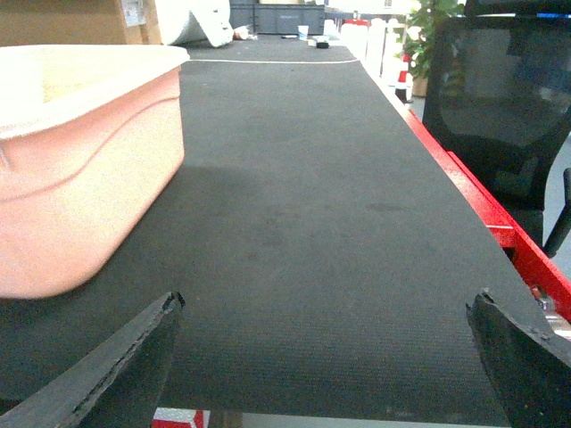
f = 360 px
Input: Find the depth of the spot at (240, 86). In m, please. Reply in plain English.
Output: The spot at (240, 86) appears at a camera distance of 1.002 meters.
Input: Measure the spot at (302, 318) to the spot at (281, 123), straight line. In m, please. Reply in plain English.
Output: The direct distance between the spot at (302, 318) and the spot at (281, 123) works out to 0.507 meters.
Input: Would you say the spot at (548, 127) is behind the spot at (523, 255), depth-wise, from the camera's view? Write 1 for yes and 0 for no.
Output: 1
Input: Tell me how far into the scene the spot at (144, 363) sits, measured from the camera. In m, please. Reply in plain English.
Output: The spot at (144, 363) has a depth from the camera of 0.083 meters.
